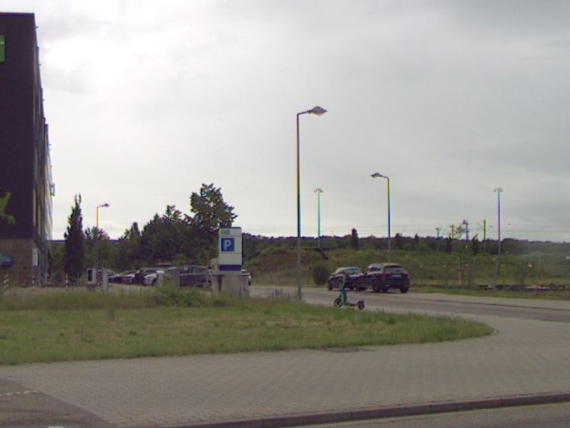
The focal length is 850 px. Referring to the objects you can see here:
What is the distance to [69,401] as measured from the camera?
7.18 meters

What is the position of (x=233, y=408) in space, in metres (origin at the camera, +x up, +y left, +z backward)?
(-1.63, 0.46, -7.35)

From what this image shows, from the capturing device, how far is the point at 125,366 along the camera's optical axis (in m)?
9.41

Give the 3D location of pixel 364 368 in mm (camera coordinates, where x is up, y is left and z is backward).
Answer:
(-1740, -894, -10112)

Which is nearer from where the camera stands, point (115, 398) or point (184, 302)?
point (115, 398)

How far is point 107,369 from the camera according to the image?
9.37 meters

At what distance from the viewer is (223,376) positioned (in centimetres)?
911

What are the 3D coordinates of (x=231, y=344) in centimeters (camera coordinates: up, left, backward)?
(-182, 80, -1230)

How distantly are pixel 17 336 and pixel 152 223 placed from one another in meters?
59.1

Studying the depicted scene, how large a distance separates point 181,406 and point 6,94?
46201 millimetres

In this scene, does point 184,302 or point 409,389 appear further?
point 184,302

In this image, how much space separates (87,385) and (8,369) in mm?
1615

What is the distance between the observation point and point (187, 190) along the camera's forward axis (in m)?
48.5

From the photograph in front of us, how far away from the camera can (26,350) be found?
1096 centimetres

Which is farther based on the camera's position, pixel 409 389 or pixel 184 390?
pixel 409 389

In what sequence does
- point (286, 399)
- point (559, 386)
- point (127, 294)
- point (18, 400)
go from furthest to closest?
point (127, 294), point (559, 386), point (286, 399), point (18, 400)

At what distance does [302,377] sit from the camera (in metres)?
9.25

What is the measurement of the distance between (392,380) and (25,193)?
144ft

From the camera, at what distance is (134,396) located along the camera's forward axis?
7647 mm

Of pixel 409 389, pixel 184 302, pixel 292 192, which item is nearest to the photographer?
pixel 409 389

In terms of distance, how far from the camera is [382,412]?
7.84 meters

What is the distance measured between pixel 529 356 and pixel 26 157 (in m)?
42.7

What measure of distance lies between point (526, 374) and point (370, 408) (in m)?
2.79
